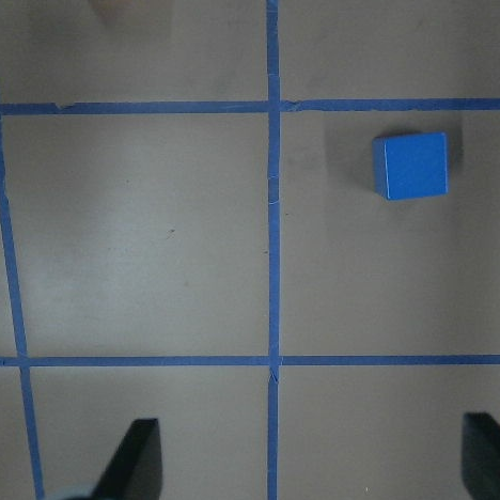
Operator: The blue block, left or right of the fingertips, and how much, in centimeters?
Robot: 9.5 right
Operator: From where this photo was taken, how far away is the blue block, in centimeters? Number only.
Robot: 38.9
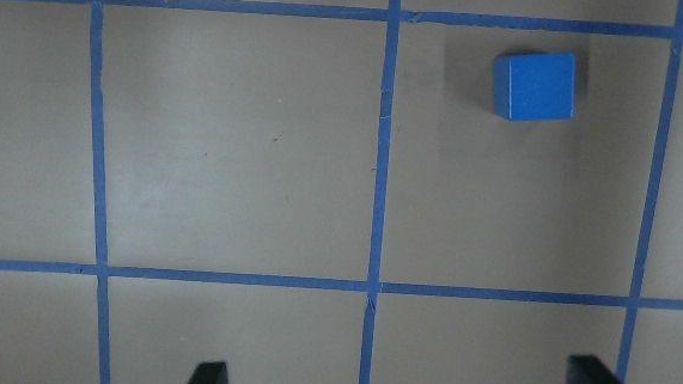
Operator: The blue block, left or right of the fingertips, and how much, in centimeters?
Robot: 12.0 right
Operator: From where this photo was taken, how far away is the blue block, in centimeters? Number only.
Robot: 41.5
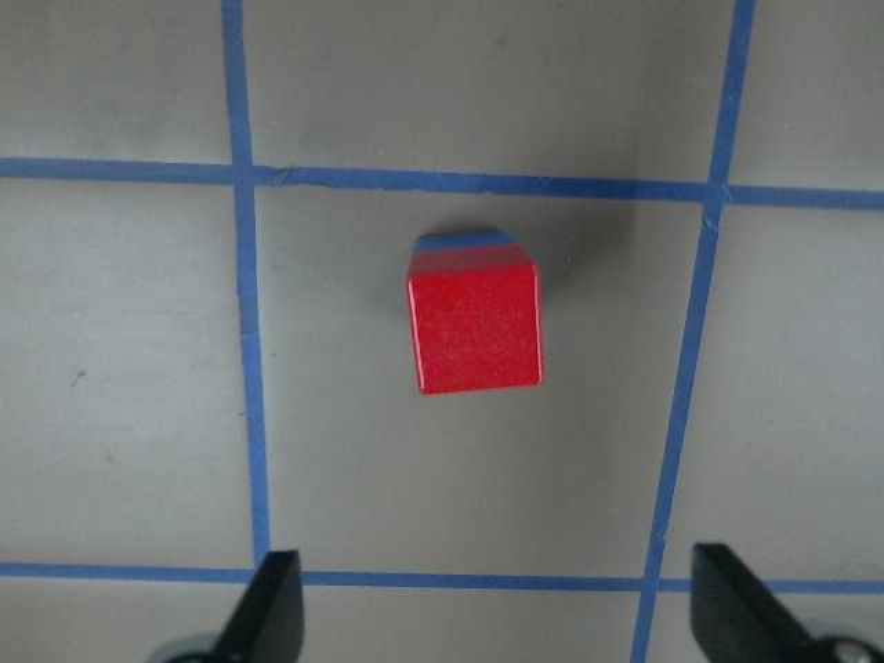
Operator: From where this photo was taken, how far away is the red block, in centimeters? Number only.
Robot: 24.2
